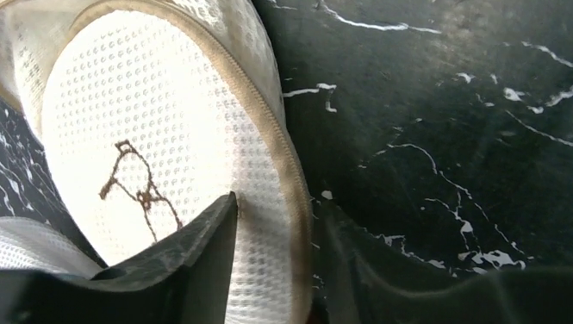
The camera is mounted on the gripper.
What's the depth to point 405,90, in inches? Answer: 4.8
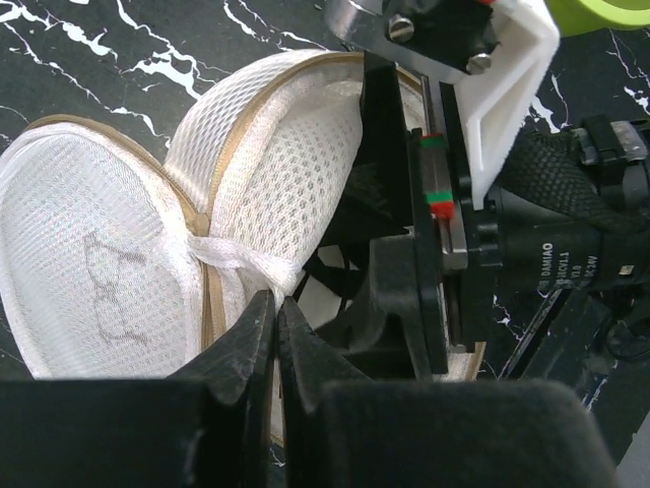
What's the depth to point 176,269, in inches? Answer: 5.9
